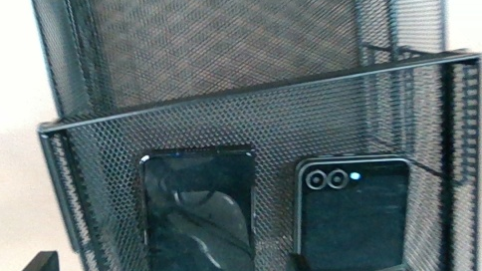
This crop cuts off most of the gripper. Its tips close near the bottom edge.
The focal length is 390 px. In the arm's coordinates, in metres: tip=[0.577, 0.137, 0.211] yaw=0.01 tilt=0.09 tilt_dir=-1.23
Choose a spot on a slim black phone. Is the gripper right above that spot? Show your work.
Slim black phone: pixel (197, 190)
Going straight down, the gripper lands at: (179, 193)
Gap right in the image ≈ 0.011 m
Gap up in the image ≈ 0.001 m
Image right, in the arm's axes = (cos(yaw), sin(yaw)) = (cos(0.01), sin(0.01)) = (1.000, 0.010)
Image up, in the arm's axes = (-sin(yaw), cos(yaw)) = (-0.010, 1.000)
Move = gap right × image right + gap up × image up = 0.011 × (1.000, 0.010) + 0.001 × (-0.010, 1.000) = (0.011, 0.001) m
New position = tip + move = (0.577, 0.137) + (0.011, 0.001) = (0.588, 0.138) m
Length of the move = √(0.011² + 0.001²) = 0.011 m
Lined up (within 0.02 m)? 0.011 < 0.02, so yes
